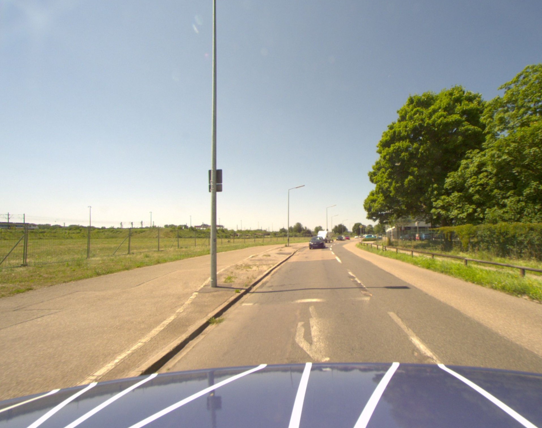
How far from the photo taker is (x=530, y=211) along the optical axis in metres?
11.4

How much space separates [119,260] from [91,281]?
721cm

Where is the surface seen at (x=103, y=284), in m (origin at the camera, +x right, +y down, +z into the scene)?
(-5.20, 2.28, 8.95)

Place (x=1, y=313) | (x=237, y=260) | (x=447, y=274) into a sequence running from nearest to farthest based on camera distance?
(x=1, y=313)
(x=447, y=274)
(x=237, y=260)

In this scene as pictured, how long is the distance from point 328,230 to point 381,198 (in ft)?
90.9

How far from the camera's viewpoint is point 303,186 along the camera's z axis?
1482 inches

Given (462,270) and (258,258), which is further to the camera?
(258,258)

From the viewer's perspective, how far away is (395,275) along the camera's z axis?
8.81 metres

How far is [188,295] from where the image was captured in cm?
729

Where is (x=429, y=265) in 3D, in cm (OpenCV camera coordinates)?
(663, 212, 974)

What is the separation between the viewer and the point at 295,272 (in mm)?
11417

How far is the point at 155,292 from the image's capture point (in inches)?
303

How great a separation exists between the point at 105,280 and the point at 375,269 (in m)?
10.1

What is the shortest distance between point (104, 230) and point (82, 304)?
41.4 ft

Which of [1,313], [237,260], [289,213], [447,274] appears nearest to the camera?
[1,313]

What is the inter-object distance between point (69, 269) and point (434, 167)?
2444 centimetres

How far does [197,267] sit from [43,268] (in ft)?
22.4

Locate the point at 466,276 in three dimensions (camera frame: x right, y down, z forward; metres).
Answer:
(6.28, 1.99, 7.29)

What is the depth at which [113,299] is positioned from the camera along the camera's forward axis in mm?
7013

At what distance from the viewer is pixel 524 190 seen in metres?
12.3

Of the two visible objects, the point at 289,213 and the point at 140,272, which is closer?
the point at 140,272

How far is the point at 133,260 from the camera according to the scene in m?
16.0
